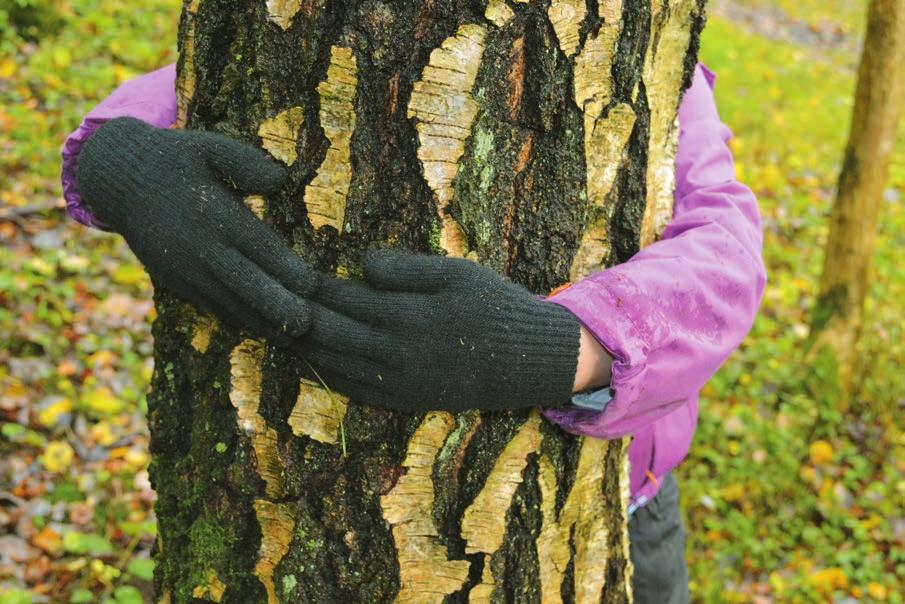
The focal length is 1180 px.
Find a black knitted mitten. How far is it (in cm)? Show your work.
Pixel: (440, 337)
Edges: (312, 321), (576, 353)
Size in pixels = sqrt((576 - 312)**2 + (353 - 321)**2) = 266 px
Real size ~ 18.0 cm
Distance = focal length * real size / size in pixels = 1180 * 18.0 / 266 = 79.8 cm
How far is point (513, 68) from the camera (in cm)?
80.9
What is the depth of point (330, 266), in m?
0.827
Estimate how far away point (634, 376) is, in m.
0.824
